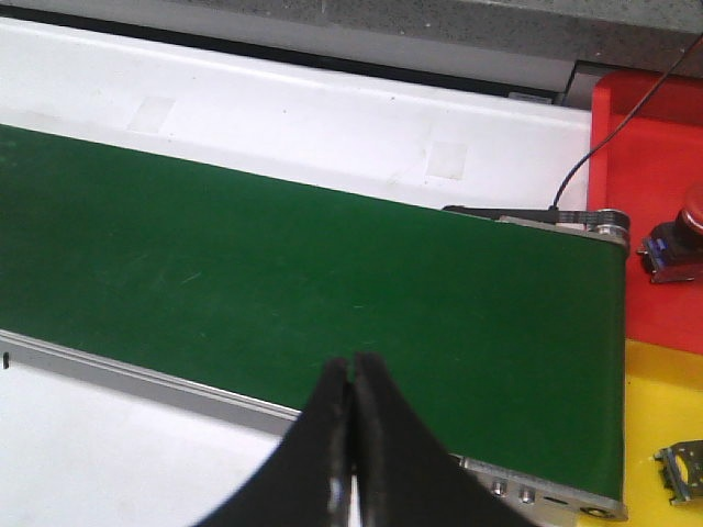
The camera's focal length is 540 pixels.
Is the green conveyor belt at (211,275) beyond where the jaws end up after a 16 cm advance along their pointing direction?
Yep.
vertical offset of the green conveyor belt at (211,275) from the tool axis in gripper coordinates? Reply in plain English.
The gripper should go 6.0 cm down.
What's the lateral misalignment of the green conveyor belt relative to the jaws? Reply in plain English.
It comes to 8.8 cm left.
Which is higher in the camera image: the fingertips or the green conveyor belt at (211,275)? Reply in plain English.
In the camera image, the green conveyor belt at (211,275) appears higher than the fingertips.
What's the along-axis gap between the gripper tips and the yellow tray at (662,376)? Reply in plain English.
About 20.5 cm along the axis.
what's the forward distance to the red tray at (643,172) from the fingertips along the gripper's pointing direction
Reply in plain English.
34.5 cm forward.
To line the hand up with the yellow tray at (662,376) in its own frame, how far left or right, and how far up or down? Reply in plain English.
Go 19.9 cm right and 12.8 cm down.
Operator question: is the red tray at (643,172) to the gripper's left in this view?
Nope.
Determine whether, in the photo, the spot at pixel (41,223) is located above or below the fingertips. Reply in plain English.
The spot at pixel (41,223) appears above the fingertips in the photo.
